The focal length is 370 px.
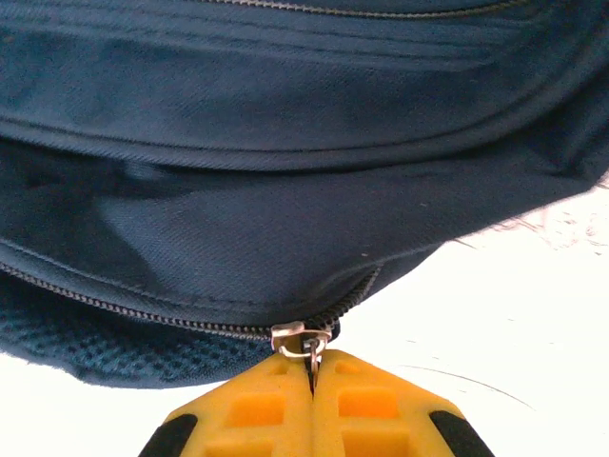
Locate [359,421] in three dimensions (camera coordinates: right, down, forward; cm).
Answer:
(0.9, 3.2, 6.1)

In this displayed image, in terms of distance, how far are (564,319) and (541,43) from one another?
0.111 m

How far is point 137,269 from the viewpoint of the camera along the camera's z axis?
0.383 feet

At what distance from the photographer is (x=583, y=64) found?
12.8cm

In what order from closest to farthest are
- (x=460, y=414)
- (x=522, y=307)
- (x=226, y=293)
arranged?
(x=460, y=414) → (x=226, y=293) → (x=522, y=307)

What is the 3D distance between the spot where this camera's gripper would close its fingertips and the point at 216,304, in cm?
3.5

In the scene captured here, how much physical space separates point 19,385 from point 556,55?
10.73 inches

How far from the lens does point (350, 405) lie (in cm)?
7.1

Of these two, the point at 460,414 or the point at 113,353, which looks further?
the point at 113,353

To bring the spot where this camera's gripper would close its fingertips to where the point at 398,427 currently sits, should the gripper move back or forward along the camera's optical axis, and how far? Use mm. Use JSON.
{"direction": "back", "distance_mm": 35}

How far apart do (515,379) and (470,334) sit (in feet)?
0.092

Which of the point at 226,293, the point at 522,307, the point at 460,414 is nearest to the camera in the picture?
the point at 460,414

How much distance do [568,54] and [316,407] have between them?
0.470 feet

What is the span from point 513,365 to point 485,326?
2.1 cm

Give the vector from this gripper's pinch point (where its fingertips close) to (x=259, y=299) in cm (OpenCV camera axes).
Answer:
(-1.5, -1.5, 1.6)

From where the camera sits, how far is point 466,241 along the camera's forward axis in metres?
0.157

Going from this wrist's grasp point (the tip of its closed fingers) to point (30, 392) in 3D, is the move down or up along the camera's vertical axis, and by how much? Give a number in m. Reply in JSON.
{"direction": "down", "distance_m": 0.045}

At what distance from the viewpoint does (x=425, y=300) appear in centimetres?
16.1

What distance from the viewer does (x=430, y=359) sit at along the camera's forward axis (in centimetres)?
16.3

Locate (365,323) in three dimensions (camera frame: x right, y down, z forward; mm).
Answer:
(26, 42, 164)

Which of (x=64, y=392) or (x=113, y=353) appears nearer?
(x=113, y=353)

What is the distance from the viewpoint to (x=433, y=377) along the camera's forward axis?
0.537 feet

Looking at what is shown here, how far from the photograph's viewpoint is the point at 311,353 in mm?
87

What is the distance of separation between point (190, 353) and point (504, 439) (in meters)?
0.142

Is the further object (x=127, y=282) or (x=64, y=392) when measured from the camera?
(x=64, y=392)

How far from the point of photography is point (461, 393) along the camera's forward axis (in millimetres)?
163

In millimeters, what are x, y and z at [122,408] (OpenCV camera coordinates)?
(-89, 87, 177)
